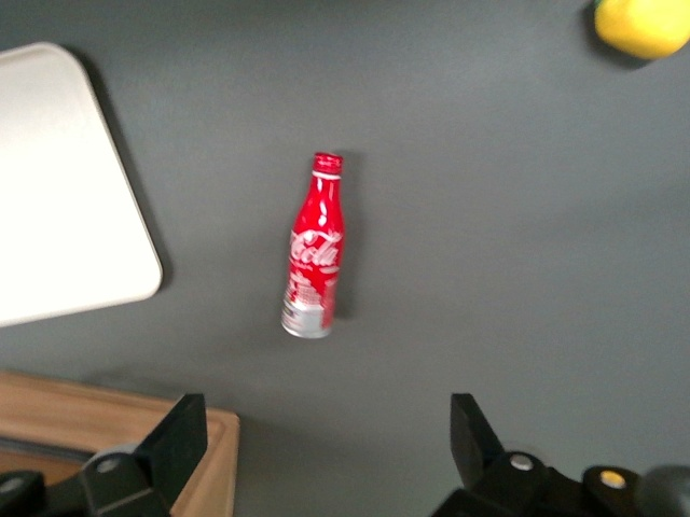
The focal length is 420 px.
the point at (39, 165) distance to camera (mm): 428
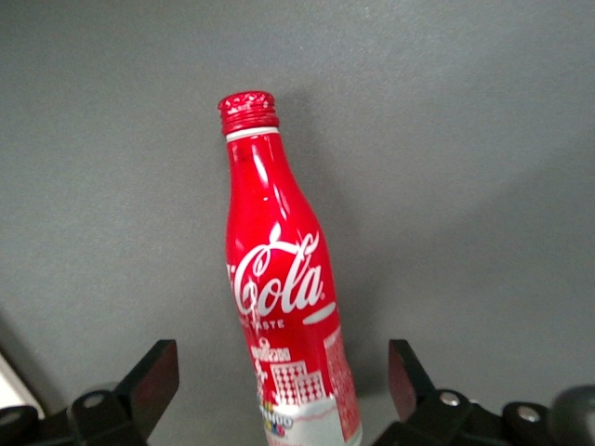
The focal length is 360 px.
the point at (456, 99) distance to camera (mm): 193
